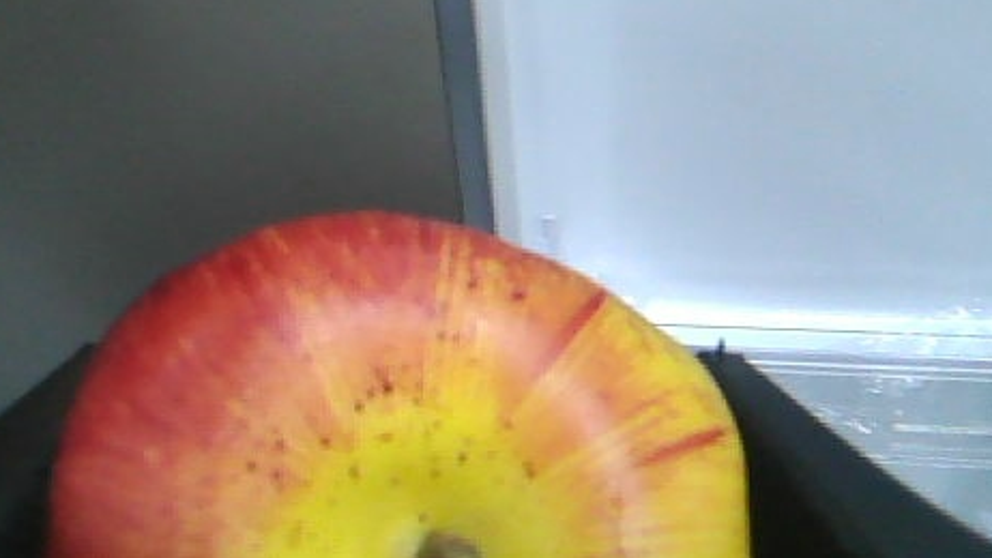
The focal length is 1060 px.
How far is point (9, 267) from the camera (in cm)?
171.4
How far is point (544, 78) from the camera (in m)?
0.455
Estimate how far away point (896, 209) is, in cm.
48.9
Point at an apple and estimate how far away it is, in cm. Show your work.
Location: (383, 462)
Edges: (56, 460), (741, 460)
Size in the image = 741 - 56 = 685 px
Physical size: about 5.8 cm
Distance from the camera = focal length * physical size / size in the image = 1060 * 5.8 / 685 = 9.0 cm
